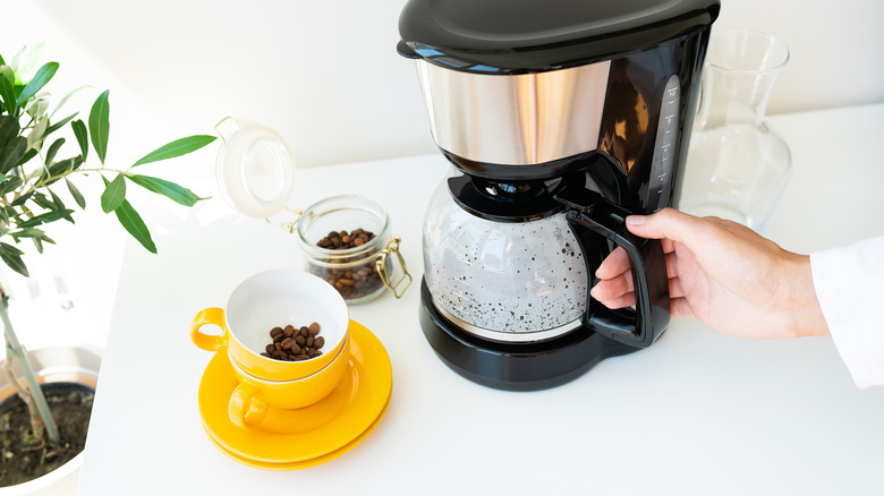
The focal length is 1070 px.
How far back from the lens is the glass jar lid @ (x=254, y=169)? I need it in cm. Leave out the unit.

93.4

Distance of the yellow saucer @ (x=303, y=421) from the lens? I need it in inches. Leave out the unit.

32.2

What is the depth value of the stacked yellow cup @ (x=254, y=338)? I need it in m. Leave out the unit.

0.838

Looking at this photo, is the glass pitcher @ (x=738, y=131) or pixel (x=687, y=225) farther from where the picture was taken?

glass pitcher @ (x=738, y=131)

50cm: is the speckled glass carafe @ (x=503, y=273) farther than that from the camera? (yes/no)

yes

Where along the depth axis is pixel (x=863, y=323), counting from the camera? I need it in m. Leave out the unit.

0.749

